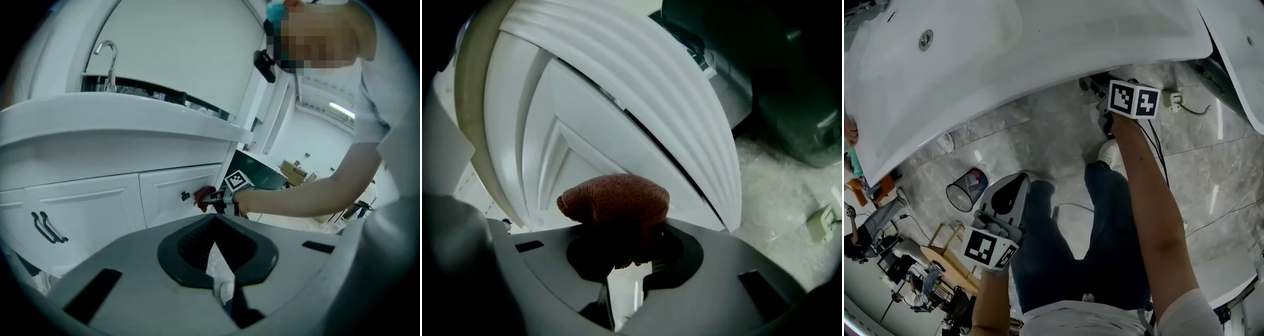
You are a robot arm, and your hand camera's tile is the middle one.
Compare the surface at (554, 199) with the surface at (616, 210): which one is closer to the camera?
The surface at (616, 210)

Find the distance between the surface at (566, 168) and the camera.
Approx. 8.6 centimetres

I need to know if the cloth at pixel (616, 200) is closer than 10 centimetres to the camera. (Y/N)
Y

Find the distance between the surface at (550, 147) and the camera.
Approx. 7.0 centimetres

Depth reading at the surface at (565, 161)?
Approx. 8.3 centimetres

